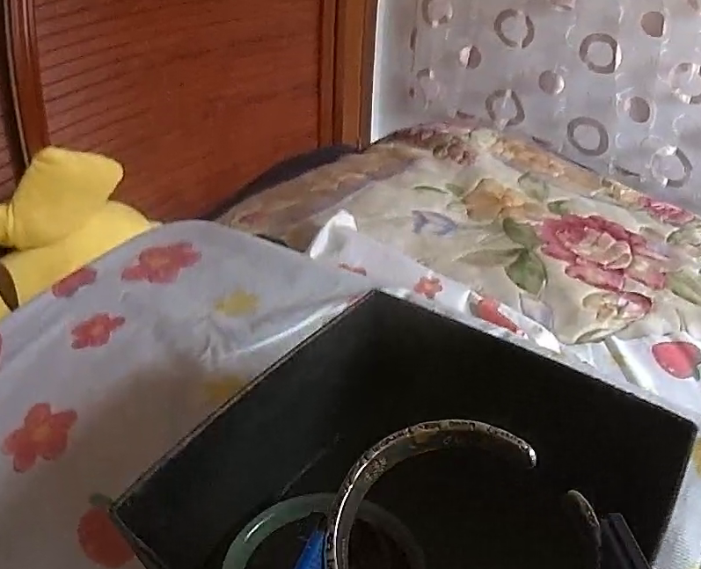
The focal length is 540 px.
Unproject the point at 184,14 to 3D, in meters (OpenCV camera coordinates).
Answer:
(-0.313, -0.485, 0.851)

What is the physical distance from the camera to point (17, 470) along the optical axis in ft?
0.70

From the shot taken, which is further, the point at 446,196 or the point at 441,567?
the point at 446,196

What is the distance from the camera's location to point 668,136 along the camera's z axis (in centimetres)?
161.5

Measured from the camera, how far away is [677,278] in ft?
2.75

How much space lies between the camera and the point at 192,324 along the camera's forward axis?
0.30 metres

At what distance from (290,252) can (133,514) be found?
23.9 cm

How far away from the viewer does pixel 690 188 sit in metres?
1.64

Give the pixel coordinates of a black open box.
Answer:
(310, 413)

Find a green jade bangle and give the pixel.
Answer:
(256, 531)

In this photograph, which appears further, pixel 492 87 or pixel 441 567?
pixel 492 87

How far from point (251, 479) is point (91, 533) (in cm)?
8.0

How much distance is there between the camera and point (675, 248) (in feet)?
3.05

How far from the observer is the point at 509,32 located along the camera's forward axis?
5.948ft

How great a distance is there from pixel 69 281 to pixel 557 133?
1880 millimetres

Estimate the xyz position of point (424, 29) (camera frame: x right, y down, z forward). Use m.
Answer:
(0.242, -1.038, 2.007)

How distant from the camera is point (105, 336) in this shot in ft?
0.96

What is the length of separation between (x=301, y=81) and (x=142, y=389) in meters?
1.04

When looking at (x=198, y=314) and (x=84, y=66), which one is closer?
(x=198, y=314)
